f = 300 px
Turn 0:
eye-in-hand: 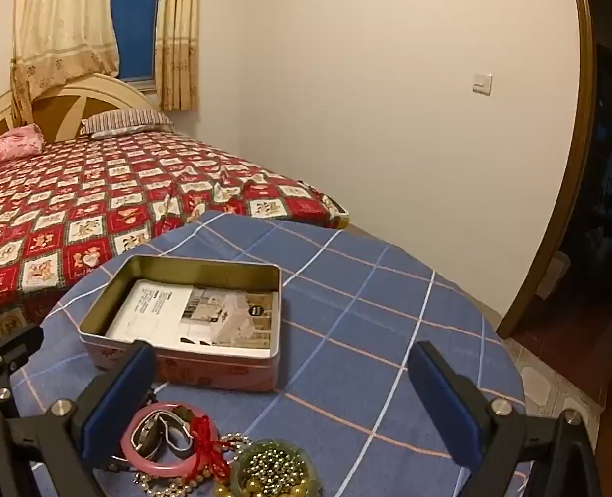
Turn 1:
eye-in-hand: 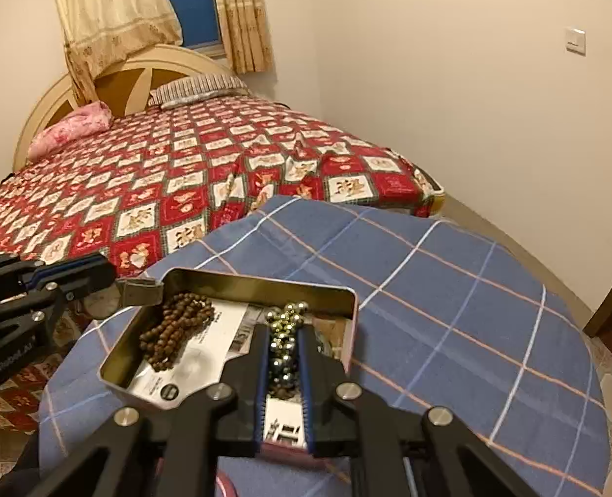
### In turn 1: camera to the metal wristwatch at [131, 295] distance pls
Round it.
Estimated at 19 centimetres.

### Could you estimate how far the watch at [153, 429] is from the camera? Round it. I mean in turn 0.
Close to 18 centimetres.

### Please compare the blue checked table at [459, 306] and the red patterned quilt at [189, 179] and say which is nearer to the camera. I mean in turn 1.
The blue checked table is closer to the camera.

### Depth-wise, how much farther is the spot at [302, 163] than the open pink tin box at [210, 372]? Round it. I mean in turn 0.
Just about 175 centimetres.

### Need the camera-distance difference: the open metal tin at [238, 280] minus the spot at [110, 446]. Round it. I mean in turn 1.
25 centimetres farther.

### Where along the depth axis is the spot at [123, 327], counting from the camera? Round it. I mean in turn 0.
The camera is 29 centimetres from the spot at [123, 327].

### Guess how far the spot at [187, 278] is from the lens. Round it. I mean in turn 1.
Around 31 centimetres.

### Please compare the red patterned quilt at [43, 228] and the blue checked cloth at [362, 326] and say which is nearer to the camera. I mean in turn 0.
The blue checked cloth, it seems.

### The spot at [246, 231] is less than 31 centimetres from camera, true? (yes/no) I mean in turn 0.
no

